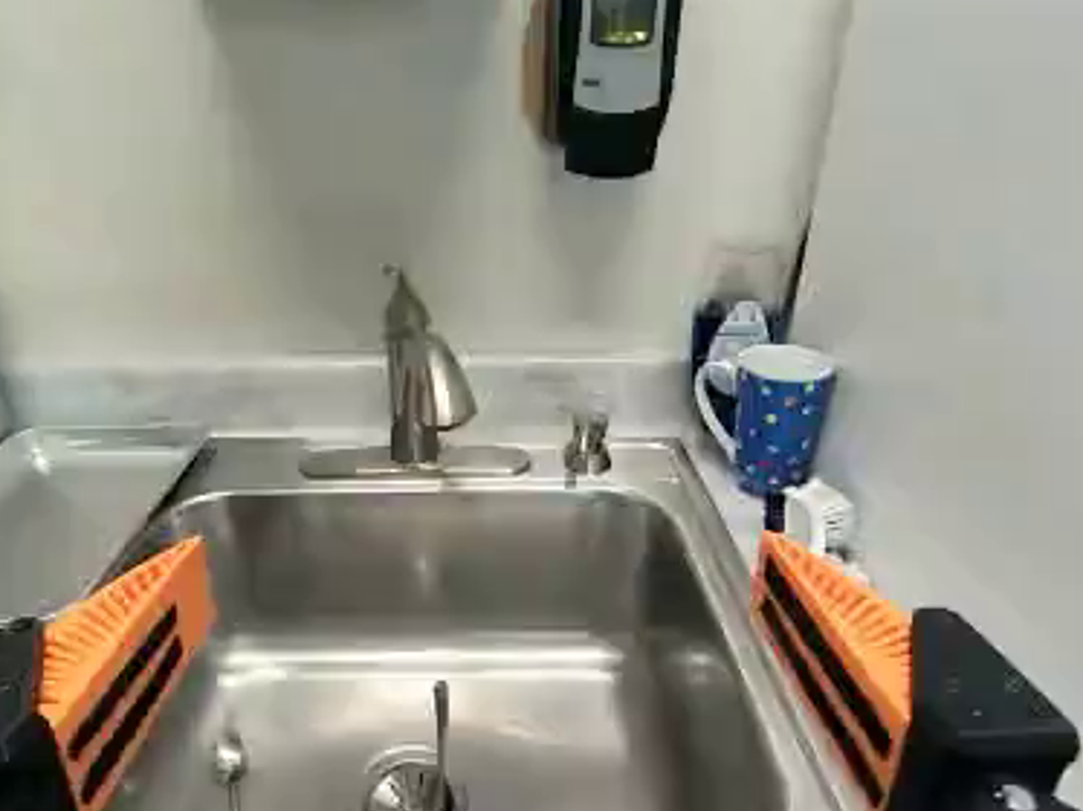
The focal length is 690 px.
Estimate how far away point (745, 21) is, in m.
0.679
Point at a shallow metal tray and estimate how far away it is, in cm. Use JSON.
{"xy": [33, 525], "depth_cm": 69.0}
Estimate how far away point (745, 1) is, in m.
0.671
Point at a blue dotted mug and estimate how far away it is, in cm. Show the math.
Position in the image: (786, 380)
Edges: (744, 491), (785, 346)
Size in the image = √((785 − 744)² + (491 − 346)²) = 151 px
Physical size ≈ 15.3 cm
Depth = focal length × physical size ÷ size in the image = 690 × 15.3 ÷ 151 = 69.9 cm
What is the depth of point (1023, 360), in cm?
43.0
